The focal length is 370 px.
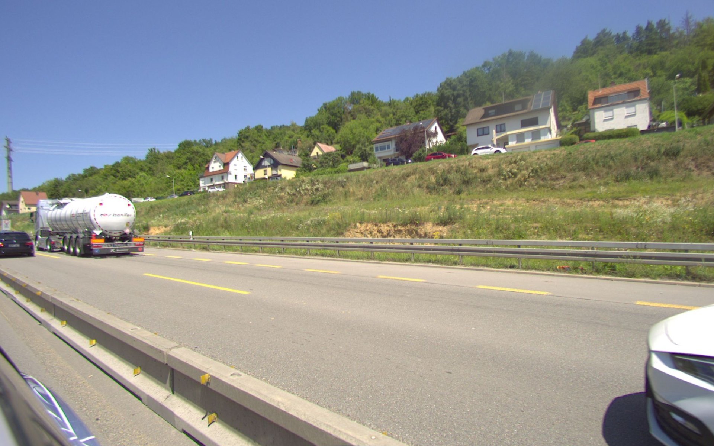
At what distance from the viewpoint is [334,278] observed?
1030 centimetres

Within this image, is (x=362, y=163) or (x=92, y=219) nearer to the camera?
(x=92, y=219)

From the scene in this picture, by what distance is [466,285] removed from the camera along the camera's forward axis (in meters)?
8.83

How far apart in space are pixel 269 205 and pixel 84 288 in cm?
4177

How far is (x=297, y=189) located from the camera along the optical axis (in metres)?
51.7

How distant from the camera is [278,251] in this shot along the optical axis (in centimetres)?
2332

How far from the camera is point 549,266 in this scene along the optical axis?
11.2 meters

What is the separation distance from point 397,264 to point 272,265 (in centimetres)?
491

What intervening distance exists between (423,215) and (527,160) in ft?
73.8

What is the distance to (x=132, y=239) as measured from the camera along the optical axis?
2020cm

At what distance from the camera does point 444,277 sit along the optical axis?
10103 mm

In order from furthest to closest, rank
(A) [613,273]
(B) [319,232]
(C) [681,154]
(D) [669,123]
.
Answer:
1. (D) [669,123]
2. (C) [681,154]
3. (B) [319,232]
4. (A) [613,273]

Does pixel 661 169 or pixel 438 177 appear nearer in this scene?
pixel 661 169

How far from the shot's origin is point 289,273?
11.9 meters

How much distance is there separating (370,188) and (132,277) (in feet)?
117

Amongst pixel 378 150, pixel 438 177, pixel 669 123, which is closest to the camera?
pixel 438 177

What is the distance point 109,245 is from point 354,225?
522 inches

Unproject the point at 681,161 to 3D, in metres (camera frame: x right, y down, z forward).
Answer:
(25.92, -4.59, 29.16)

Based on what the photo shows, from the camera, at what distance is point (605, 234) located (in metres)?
14.2

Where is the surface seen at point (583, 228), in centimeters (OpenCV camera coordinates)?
(925, 27, 1481)

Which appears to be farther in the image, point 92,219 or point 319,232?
point 319,232

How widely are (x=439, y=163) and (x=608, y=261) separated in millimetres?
34902

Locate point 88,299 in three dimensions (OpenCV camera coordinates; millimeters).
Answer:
(-5627, 1607, 7942)
